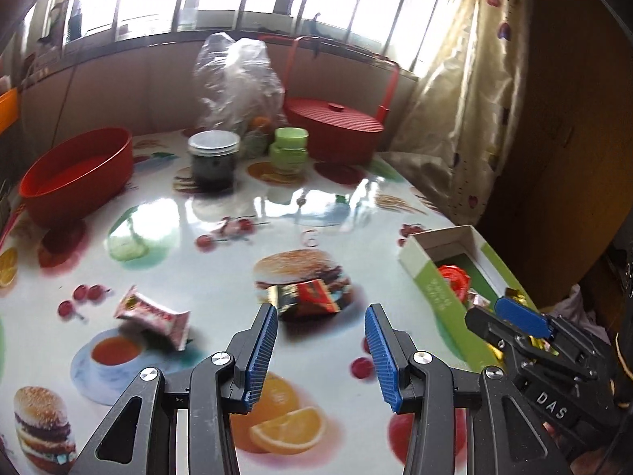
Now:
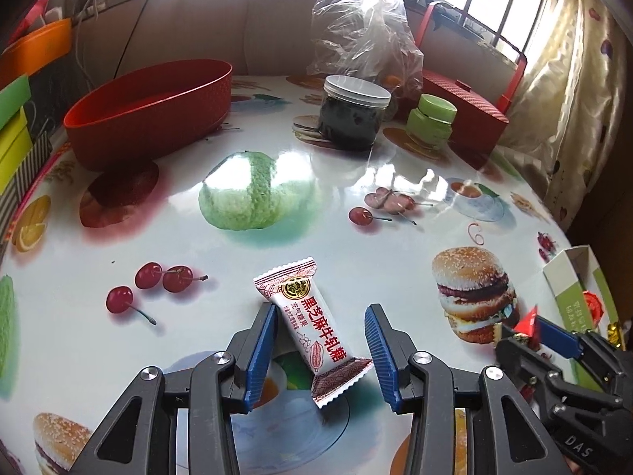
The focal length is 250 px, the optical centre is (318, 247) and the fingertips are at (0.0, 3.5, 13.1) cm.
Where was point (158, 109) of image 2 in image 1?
[80, 182]
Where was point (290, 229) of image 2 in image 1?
[155, 257]
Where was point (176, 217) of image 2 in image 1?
[94, 256]
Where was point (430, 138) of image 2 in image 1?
[285, 165]
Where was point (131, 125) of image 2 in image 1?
[63, 195]
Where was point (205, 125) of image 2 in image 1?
[113, 189]
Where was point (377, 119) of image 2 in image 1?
[230, 162]
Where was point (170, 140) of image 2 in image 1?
[90, 203]
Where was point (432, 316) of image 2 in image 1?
[248, 304]
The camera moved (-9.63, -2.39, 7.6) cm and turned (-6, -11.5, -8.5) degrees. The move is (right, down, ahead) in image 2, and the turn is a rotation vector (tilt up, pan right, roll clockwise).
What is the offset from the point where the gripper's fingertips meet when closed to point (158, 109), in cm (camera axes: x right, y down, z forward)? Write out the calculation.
Same point in image 1: (80, 182)
Lens distortion: too large to triangulate
Depth ≈ 15.0 cm
Right of the camera ≈ -13.1 cm
Down from the camera ≈ -11.3 cm
Offset = (right, down, depth) - fingertips = (-13.1, -11.3, 15.0) - (0.0, 3.5, 13.1) = (-13.1, -14.8, 1.9) cm
Is that point where the fingertips would close? no
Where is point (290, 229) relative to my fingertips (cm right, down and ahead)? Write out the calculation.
Same point in image 1: (155, 257)
Lens distortion: too large to triangulate
Depth ≈ 16.3 cm
Right of the camera = (x - centre x) * depth / focal length = (290 - 318) * 16.3 / 250 = -1.8 cm
Down from the camera = (y - centre y) * depth / focal length = (229 - 247) * 16.3 / 250 = -1.2 cm
Offset = (right, down, depth) - fingertips = (-1.8, -1.2, 16.3) - (0.0, 3.5, 13.1) = (-1.8, -4.7, 3.2) cm
Is that point where the fingertips would close? no
